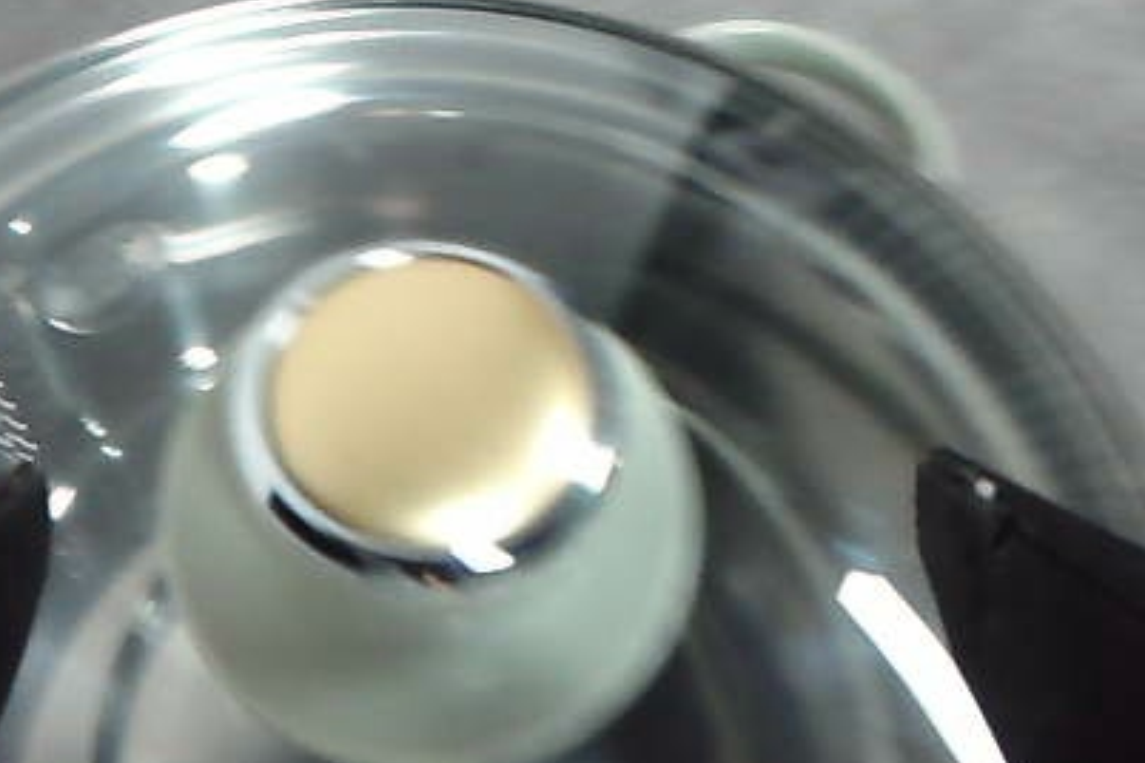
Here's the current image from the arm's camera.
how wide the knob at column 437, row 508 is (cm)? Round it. 7 centimetres
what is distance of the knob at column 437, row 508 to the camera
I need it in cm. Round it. 15 centimetres
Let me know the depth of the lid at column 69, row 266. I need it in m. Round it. 0.24 metres
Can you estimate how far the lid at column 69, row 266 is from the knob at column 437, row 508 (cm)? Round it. 12 centimetres
